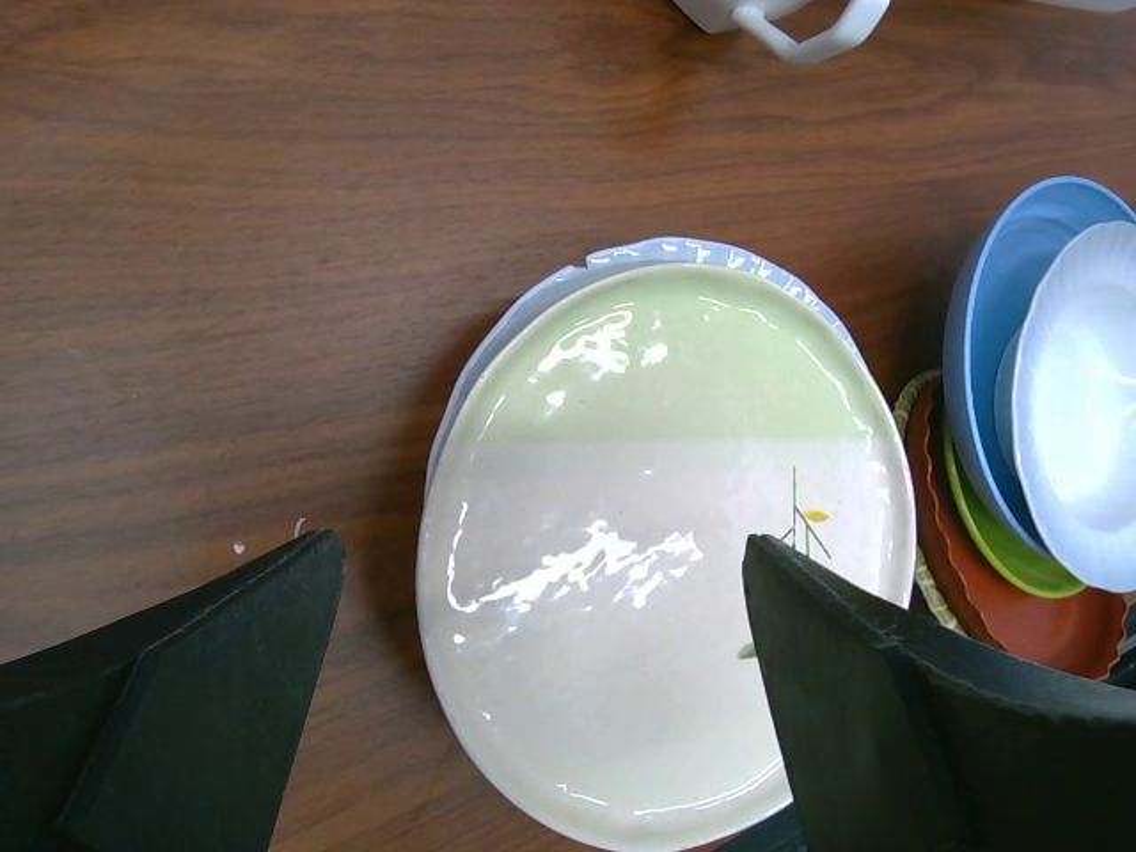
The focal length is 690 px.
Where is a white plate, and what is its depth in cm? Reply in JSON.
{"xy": [1074, 359], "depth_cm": 36.1}
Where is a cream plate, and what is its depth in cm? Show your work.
Position in the image: (680, 412)
Edges: (511, 797), (801, 305)
Size in the image = √((801 - 511)² + (797 - 305)²) = 571 px
Physical size ≈ 20.4 cm
Depth = focal length · physical size / size in the image = 690 · 20.4 / 571 = 24.7 cm
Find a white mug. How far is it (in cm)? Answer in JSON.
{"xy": [826, 43], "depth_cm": 25.0}
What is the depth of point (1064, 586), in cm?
35.6
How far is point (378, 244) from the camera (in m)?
0.259
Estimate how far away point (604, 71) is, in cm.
30.2
